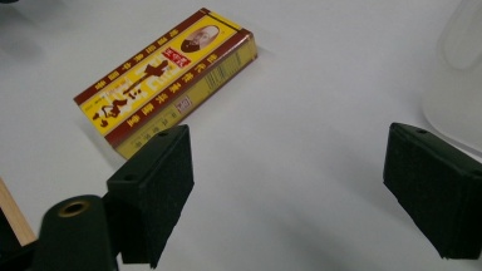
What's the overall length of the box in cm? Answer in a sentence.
It measures roughly 11.9 centimetres.
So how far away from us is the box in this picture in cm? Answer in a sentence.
I'd say 18.1 centimetres.
